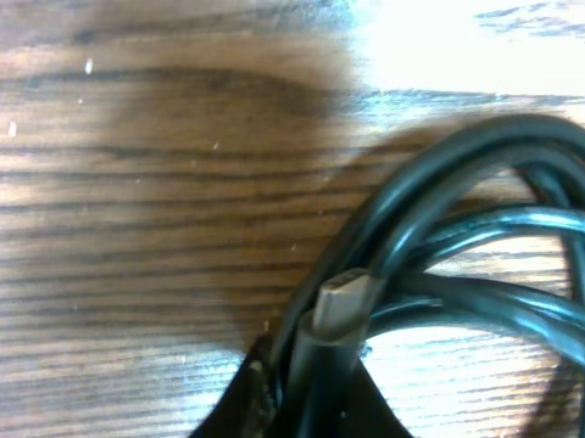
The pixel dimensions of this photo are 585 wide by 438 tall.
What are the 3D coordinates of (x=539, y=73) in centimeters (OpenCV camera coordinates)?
(5.0, -2.9, 7.7)

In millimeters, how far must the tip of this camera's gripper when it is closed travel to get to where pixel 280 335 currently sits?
12

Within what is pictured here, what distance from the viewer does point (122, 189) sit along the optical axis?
0.08m

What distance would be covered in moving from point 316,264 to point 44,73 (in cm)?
6.5

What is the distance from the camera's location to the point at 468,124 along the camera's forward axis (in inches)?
3.15

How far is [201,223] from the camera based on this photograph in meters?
0.09

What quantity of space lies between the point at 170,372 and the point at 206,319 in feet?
0.06

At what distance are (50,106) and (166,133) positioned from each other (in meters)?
0.02

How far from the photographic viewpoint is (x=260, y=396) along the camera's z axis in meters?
0.07

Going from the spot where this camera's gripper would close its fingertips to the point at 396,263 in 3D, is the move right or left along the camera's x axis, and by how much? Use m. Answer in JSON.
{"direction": "right", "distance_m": 0.018}

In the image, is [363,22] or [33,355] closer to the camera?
[363,22]

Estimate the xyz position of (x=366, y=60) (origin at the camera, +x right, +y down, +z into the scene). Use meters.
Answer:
(0.014, -0.031, 0.075)

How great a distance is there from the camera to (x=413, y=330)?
96 millimetres

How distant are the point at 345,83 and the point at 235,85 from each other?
0.02 meters

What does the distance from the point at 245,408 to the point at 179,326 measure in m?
0.04

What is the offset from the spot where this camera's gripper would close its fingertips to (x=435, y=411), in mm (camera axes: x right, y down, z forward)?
(36, 19, 11)

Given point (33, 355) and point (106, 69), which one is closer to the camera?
point (106, 69)

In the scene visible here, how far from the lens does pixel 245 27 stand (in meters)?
0.07

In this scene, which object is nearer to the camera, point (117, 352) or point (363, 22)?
point (363, 22)

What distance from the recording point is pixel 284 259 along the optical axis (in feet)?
0.29

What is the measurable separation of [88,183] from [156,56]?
1.14 inches

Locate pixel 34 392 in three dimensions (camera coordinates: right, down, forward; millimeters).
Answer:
(-63, 42, 99)

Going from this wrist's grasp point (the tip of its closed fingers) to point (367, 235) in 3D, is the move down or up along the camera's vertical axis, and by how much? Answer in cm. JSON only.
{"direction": "up", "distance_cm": 3.0}

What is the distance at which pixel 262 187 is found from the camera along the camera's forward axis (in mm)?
83

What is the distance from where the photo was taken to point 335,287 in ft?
0.23
